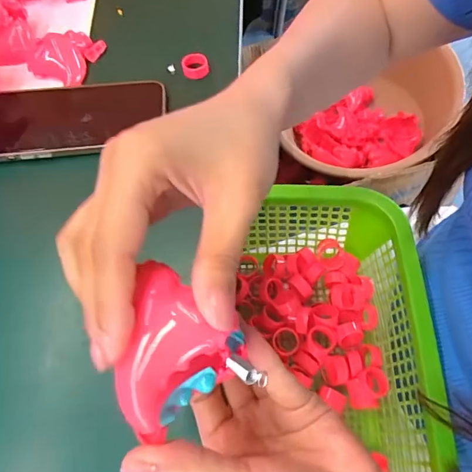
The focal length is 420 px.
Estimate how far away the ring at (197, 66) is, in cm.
42.3
